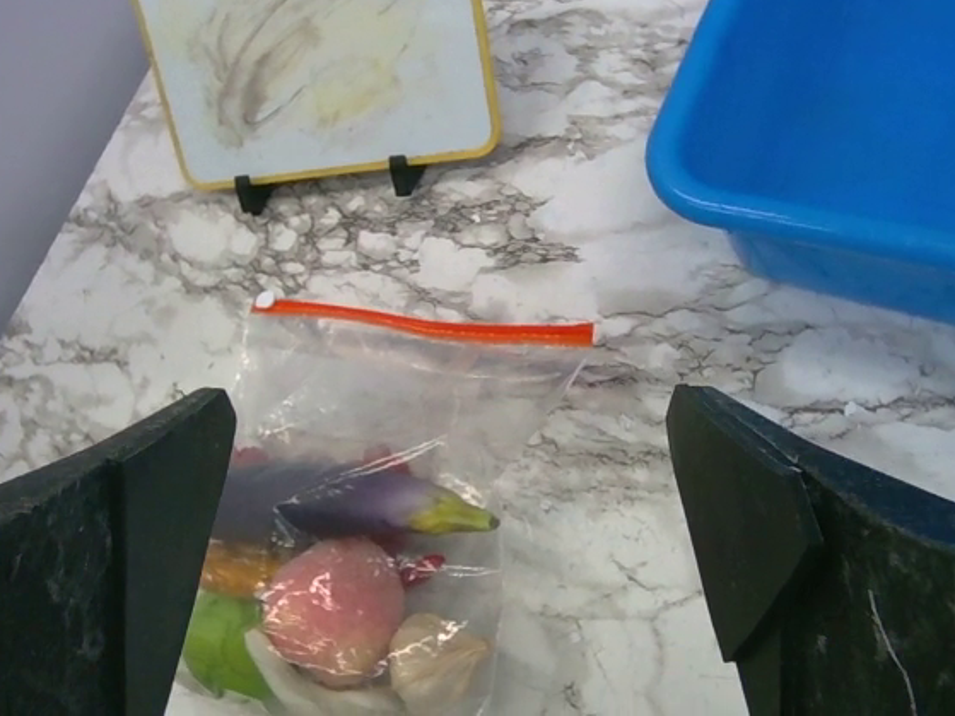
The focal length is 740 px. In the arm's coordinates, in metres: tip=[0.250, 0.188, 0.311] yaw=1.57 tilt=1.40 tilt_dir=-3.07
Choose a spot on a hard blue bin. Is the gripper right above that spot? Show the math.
Hard blue bin: pixel (930, 130)
Where the gripper would land: (689, 593)
Error right in the image ≈ 0.181 m
Error up in the image ≈ 0.246 m
Image right, in the arm's axes = (cos(yaw), sin(yaw)) = (cos(1.57), sin(1.57)) = (0.001, 1.000)
Image up, in the arm's axes = (-sin(yaw), cos(yaw)) = (-1.000, 0.001)
Move = error right × image right + error up × image up = 0.181 × (0.001, 1.000) + 0.246 × (-1.000, 0.001) = (-0.246, 0.181) m
Goal = tip + move = (0.250, 0.188) + (-0.246, 0.181) = (0.004, 0.369) m
Length of the move = √((-0.246)² + 0.181²) = 0.305 m
Lined up (within 0.02 m)? 0.305 ≥ 0.02, so no
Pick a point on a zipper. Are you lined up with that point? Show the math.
Zipper: pixel (467, 332)
Where the gripper would land: (689, 593)
Error right in the image ≈ -0.121 m
Error up in the image ≈ 0.175 m
Image right, in the arm's axes = (cos(yaw), sin(yaw)) = (cos(1.57), sin(1.57)) = (0.001, 1.000)
Image up, in the arm's axes = (-sin(yaw), cos(yaw)) = (-1.000, 0.001)
Move = error right × image right + error up × image up = -0.121 × (0.001, 1.000) + 0.175 × (-1.000, 0.001) = (-0.175, -0.121) m
Goal = tip + move = (0.250, 0.188) + (-0.175, -0.121) = (0.075, 0.067) m
Length of the move = √((-0.175)² + (-0.121)²) = 0.213 m
Lined up (within 0.02 m)? 0.213 ≥ 0.02, so no
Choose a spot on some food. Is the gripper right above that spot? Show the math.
Food: pixel (337, 592)
Where the gripper would land: (689, 593)
Error right in the image ≈ -0.161 m
Error up in the image ≈ 0.001 m
Image right, in the arm's axes = (cos(yaw), sin(yaw)) = (cos(1.57), sin(1.57)) = (0.001, 1.000)
Image up, in the arm's axes = (-sin(yaw), cos(yaw)) = (-1.000, 0.001)
Move = error right × image right + error up × image up = -0.161 × (0.001, 1.000) + 0.001 × (-1.000, 0.001) = (-0.001, -0.161) m
Goal = tip + move = (0.250, 0.188) + (-0.001, -0.161) = (0.249, 0.027) m
Length of the move = √((-0.001)² + (-0.161)²) = 0.161 m
Lined up (within 0.02 m)? 0.161 ≥ 0.02, so no
